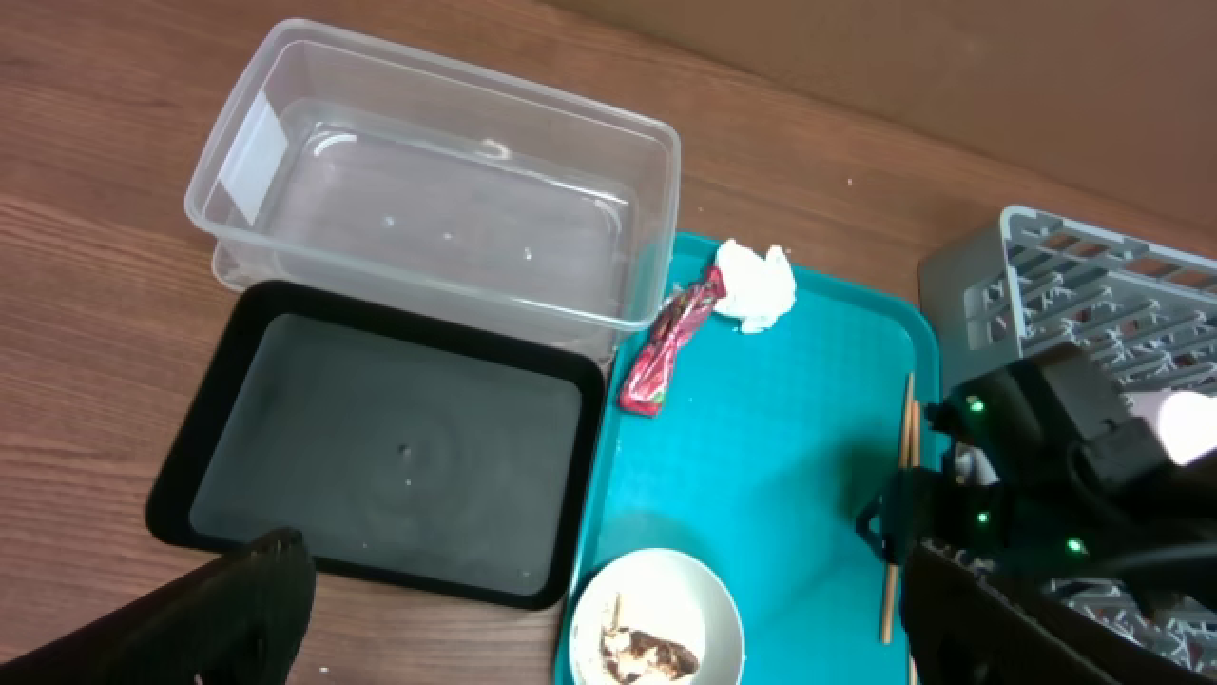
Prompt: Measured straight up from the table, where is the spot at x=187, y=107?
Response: It's 0.0cm up.

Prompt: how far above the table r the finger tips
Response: The tips are 37.9cm up.

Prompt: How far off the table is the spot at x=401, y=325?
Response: Its height is 1.9cm.

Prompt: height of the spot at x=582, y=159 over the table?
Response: Its height is 3.8cm.

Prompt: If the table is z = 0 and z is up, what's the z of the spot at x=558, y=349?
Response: It's 3.5cm up.

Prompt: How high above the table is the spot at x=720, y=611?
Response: Its height is 3.7cm.

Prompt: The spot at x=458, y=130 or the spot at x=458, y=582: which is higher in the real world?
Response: The spot at x=458, y=130 is higher.

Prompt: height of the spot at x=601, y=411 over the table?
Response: It's 1.8cm up.

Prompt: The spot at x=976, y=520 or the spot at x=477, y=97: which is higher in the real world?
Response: It's the spot at x=976, y=520.

